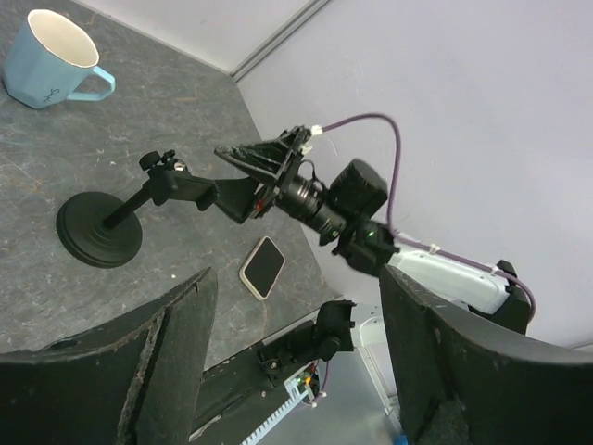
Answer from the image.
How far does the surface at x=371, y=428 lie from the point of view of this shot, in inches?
31.5 in
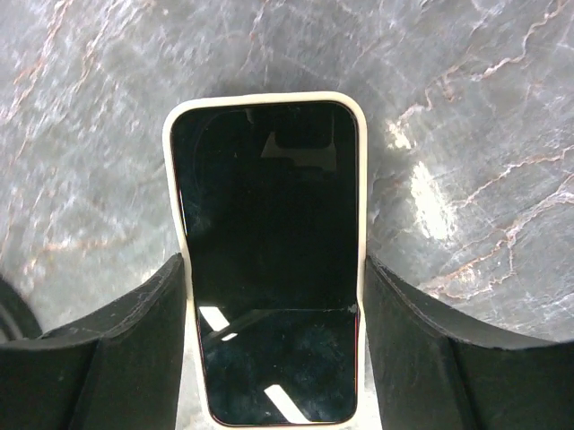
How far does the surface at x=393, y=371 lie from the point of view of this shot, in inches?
3.8 in
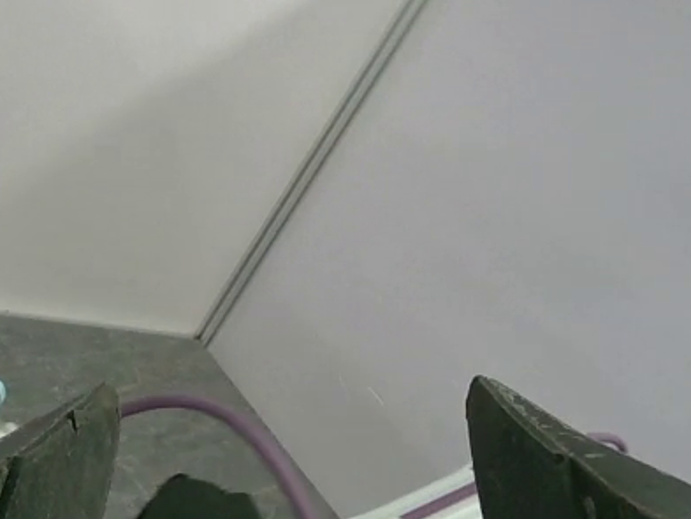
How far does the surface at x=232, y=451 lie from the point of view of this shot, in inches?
40.5 in
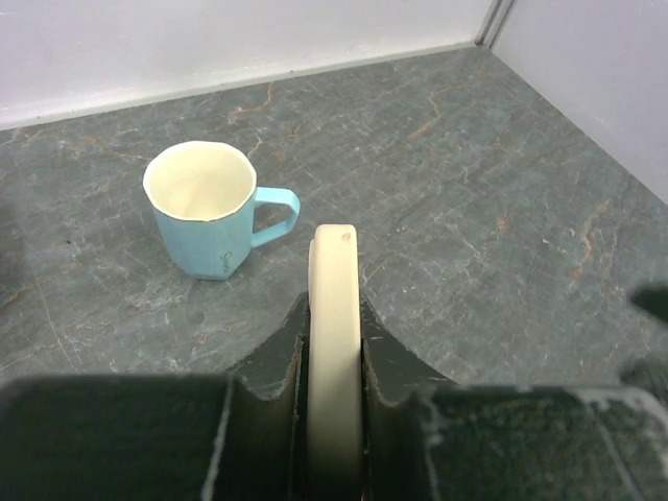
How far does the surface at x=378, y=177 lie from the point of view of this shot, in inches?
19.8 in
